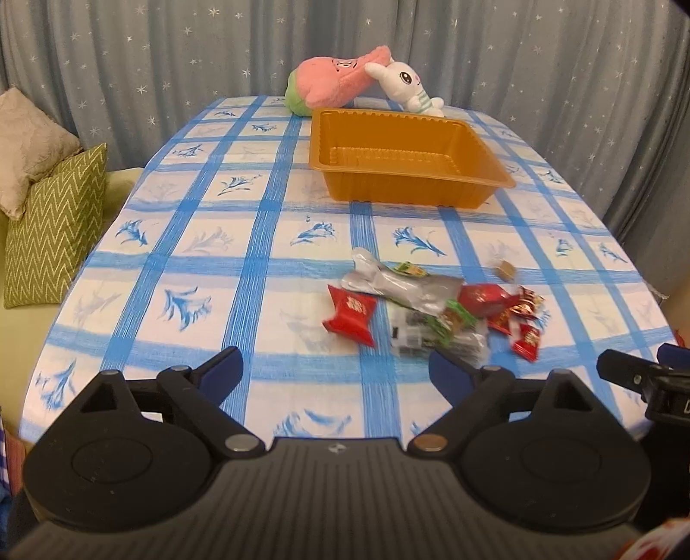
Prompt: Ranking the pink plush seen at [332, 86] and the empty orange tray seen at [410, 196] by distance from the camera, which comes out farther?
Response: The pink plush

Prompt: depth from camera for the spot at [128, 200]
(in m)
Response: 0.390 meters

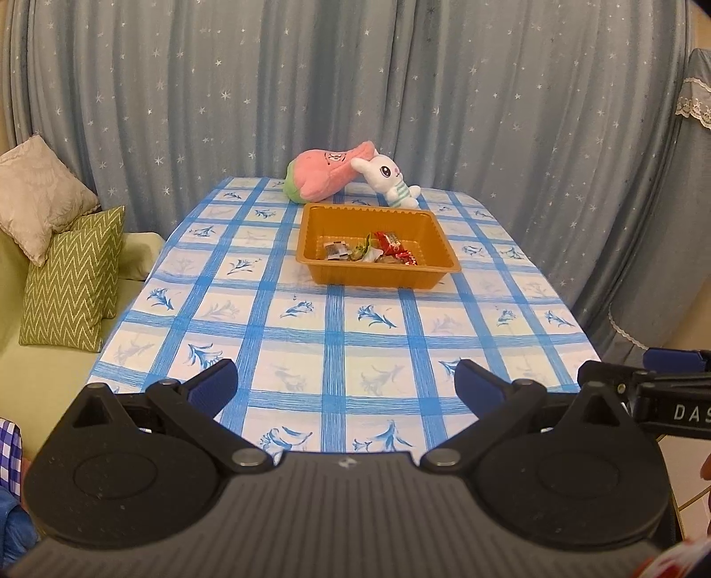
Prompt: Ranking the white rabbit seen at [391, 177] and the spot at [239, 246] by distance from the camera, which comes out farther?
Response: The white rabbit seen at [391, 177]

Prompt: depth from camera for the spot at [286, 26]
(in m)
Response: 0.727 meters

